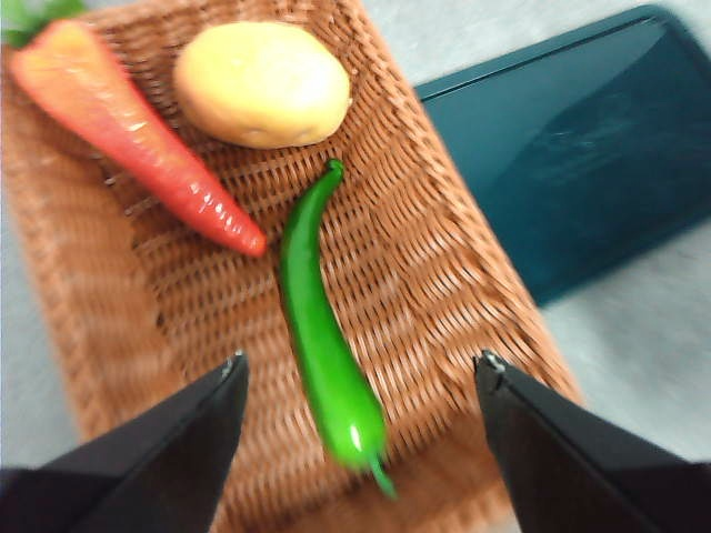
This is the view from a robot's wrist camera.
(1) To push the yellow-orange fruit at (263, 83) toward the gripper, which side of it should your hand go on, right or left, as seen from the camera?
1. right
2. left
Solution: 2. left
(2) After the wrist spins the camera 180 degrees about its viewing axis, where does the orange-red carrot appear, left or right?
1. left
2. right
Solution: 2. right
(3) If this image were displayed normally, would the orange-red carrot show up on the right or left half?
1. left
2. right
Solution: 1. left
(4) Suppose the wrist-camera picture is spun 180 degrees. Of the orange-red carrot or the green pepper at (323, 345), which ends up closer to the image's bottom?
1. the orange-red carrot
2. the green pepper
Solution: 1. the orange-red carrot
